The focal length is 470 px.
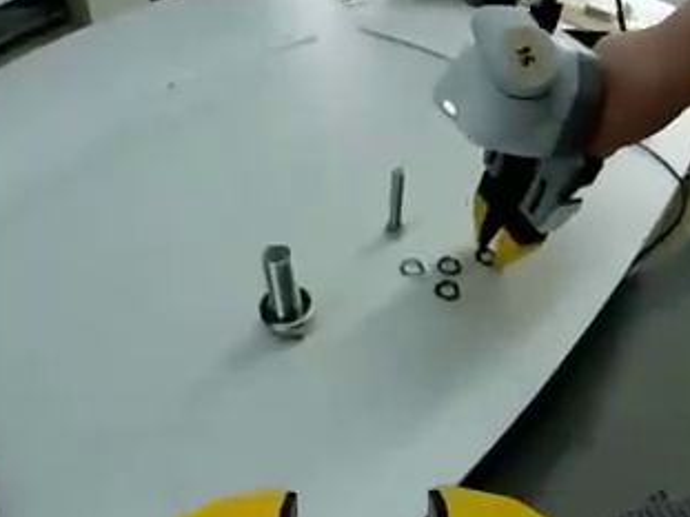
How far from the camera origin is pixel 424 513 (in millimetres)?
231

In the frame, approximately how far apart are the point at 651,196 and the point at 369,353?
1.197 ft

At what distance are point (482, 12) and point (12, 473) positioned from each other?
0.39 metres

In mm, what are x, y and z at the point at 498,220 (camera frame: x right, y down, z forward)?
(114, -29, 336)

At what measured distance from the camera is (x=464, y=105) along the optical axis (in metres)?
0.22

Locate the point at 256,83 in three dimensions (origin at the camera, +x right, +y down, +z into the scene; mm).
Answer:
(-119, -235, 591)

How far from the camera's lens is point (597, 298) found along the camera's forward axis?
0.33 meters

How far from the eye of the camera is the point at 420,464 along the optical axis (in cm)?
25.1

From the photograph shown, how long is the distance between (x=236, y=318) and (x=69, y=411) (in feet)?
0.46

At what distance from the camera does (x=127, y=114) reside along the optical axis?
0.55 metres

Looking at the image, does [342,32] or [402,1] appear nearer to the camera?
[342,32]

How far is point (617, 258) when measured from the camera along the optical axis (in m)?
0.36

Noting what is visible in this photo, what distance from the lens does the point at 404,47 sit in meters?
0.68

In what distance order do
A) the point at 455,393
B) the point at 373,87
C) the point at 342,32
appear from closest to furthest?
the point at 455,393 < the point at 373,87 < the point at 342,32

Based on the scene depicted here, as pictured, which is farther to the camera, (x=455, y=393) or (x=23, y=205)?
(x=23, y=205)

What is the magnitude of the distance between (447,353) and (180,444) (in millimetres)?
182

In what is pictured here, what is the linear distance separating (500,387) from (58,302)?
346mm

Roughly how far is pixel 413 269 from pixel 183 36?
2.245ft

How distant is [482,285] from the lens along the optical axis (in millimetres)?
345

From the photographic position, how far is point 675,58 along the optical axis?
0.618 feet

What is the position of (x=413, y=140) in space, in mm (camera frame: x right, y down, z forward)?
(72, -124, 481)

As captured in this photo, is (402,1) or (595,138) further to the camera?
(402,1)

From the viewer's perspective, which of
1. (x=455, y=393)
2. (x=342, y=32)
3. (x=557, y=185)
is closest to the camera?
(x=557, y=185)
